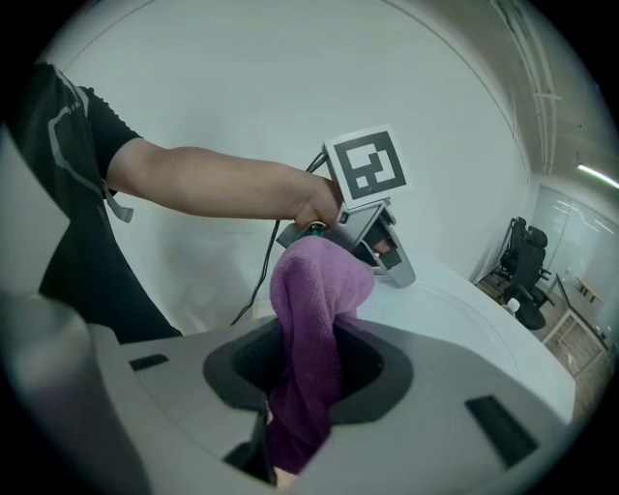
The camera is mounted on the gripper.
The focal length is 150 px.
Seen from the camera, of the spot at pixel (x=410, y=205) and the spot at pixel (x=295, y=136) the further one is the spot at pixel (x=410, y=205).
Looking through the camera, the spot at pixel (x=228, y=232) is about 44 cm away.
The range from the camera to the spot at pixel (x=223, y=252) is 48 cm.
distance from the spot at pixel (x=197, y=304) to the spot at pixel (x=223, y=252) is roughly 30 cm
